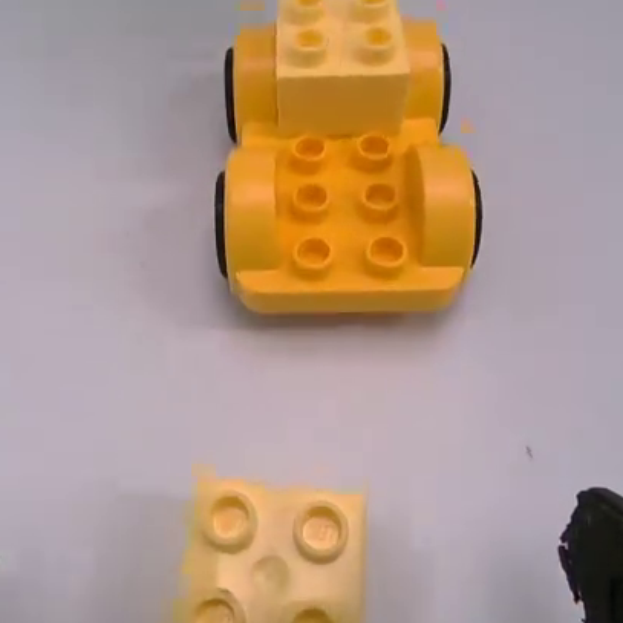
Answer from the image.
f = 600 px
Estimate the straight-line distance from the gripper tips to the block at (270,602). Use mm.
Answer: 15
